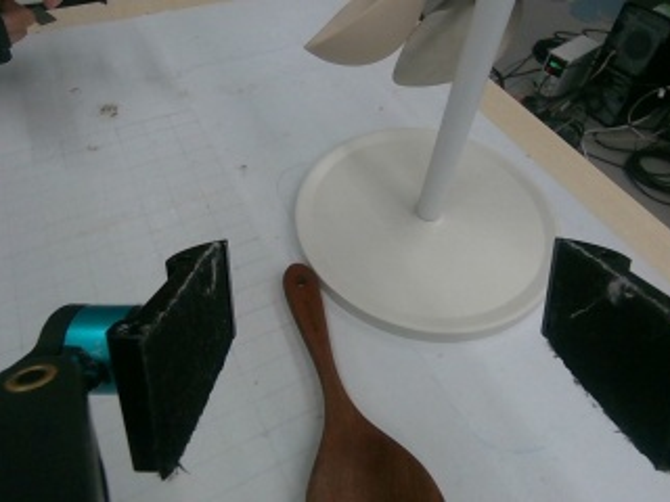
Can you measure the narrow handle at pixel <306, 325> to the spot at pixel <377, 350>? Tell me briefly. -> About 1.9 inches, straight-line.
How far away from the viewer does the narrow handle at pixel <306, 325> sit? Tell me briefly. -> Roughly 11.5 inches from the viewpoint.
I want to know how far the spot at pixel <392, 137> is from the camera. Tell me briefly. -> Roughly 16.2 inches from the viewpoint.
